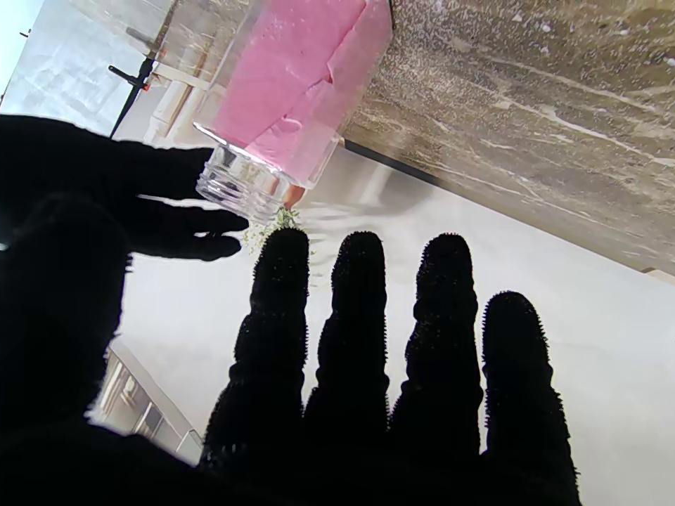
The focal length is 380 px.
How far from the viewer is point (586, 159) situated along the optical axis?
254mm

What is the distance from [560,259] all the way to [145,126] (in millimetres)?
952

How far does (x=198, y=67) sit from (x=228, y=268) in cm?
36.8

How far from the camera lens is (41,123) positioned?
0.251 metres

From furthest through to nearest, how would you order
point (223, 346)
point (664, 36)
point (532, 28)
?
point (223, 346)
point (532, 28)
point (664, 36)

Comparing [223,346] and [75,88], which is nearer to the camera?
[223,346]

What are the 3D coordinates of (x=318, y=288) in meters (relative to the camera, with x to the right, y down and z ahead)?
(-0.033, 0.063, 0.682)

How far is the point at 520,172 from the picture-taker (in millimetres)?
337

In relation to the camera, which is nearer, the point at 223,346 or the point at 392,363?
the point at 392,363

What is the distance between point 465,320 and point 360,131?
1.324 ft

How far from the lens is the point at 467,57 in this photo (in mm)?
212

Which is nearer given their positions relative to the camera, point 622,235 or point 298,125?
point 298,125

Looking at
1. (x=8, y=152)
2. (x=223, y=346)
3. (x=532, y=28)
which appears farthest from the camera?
(x=223, y=346)

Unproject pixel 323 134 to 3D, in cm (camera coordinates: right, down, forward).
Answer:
(-0.7, -6.3, 20.7)

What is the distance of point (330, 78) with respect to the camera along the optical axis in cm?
18.6

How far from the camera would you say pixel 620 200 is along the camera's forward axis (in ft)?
0.945

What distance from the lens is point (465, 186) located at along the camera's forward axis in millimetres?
481

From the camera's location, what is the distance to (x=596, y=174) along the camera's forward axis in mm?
267

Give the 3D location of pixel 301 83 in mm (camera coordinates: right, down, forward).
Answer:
(-17, -81, 184)

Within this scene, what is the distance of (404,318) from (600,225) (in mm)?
311

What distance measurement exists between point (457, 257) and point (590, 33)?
11.0 centimetres

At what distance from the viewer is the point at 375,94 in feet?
1.094
